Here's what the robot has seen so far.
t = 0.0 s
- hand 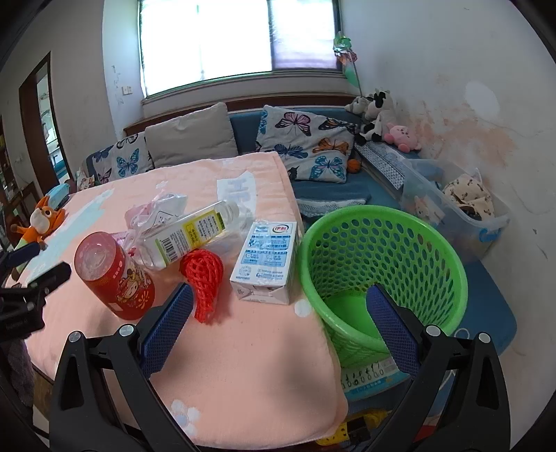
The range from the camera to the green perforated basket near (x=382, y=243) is 38.1 centimeters.
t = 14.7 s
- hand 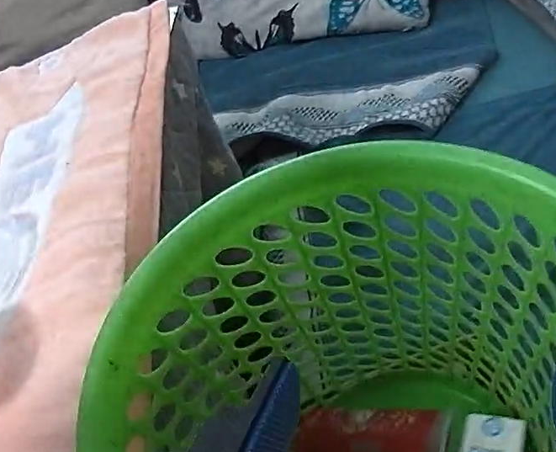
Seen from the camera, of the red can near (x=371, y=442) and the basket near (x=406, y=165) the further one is the red can.
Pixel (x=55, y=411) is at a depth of 23.0 centimeters.
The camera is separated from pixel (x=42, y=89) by 49.4 centimeters.
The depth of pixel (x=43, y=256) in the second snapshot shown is 31.1 centimeters.
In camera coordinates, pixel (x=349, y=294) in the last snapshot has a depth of 33.0 centimeters.
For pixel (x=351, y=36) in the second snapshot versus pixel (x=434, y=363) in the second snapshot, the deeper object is pixel (x=351, y=36) in the second snapshot.
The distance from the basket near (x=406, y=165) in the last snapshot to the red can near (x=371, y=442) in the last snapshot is 19.5 centimeters.
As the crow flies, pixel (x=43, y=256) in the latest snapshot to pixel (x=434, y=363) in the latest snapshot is 30.0 centimeters.
